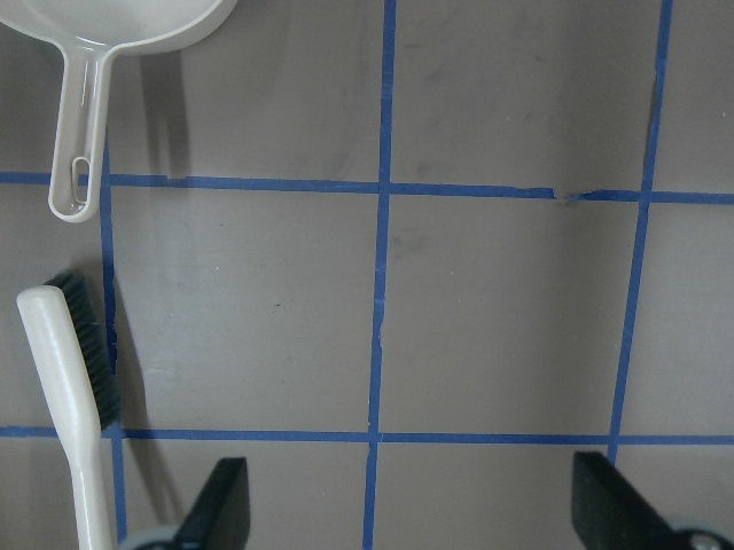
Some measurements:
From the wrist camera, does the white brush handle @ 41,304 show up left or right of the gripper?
left
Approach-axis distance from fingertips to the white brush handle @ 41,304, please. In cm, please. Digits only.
26.4
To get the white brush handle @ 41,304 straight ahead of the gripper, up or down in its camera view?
up
